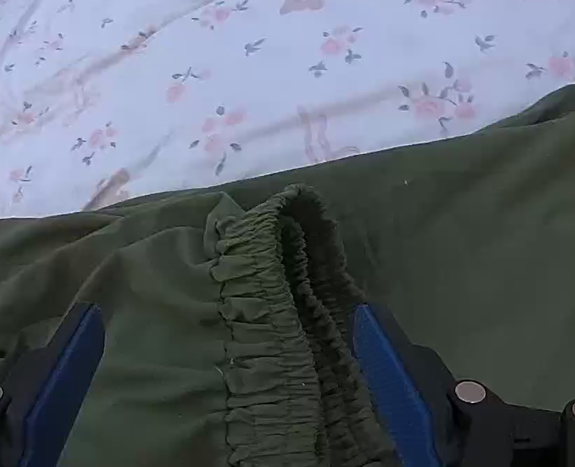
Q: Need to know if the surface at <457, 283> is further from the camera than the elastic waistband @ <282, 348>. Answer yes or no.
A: yes
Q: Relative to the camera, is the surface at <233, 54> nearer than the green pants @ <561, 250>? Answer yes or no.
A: no
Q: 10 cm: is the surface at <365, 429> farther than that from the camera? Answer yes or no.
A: yes
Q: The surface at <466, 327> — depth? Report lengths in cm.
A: 20.8 cm
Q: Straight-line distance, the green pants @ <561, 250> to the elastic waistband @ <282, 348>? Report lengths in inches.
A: 6.5 in
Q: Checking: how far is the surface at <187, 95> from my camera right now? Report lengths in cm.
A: 33.9 cm
